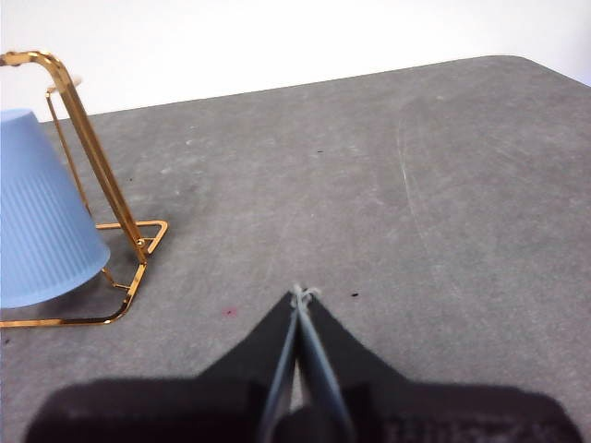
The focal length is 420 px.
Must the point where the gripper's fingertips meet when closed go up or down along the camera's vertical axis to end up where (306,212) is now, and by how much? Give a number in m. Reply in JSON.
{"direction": "up", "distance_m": 0.033}

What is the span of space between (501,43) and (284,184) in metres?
0.529

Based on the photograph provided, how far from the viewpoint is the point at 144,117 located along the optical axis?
67.6cm

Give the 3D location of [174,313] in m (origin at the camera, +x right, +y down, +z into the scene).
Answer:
(-0.093, 0.067, 0.300)

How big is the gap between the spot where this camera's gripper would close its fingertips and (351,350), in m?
0.043

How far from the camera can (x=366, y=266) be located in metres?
0.317

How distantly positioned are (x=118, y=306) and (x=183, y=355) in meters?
0.078

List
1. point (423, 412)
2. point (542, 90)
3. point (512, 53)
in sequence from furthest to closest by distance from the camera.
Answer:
point (512, 53) → point (542, 90) → point (423, 412)

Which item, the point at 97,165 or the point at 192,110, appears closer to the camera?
the point at 97,165

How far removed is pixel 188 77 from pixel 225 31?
0.099m

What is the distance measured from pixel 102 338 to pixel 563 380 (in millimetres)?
285

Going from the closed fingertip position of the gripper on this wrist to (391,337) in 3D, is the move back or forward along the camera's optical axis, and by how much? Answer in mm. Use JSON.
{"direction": "forward", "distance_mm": 127}

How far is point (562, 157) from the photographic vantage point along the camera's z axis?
1.371 ft

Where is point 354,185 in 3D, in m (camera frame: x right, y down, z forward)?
(0.052, -0.036, 0.421)

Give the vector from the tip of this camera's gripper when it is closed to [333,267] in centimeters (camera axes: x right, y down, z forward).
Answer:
(2.4, 1.1, 18.8)

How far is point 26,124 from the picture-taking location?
246mm

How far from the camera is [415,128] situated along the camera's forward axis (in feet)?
1.694

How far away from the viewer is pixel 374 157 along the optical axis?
1.531ft

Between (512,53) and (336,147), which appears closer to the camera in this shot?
(336,147)

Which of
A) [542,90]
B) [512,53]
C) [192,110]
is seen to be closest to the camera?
[542,90]

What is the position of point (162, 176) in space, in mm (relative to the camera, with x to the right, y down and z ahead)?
(-164, -51, 488)

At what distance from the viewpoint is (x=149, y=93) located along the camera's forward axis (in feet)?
2.358

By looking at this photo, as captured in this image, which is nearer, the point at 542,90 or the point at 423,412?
the point at 423,412

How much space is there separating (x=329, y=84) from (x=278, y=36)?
114 millimetres

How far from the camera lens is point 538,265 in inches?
11.74

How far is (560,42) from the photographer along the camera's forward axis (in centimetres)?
72.6

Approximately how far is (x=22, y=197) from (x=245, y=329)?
0.512 ft
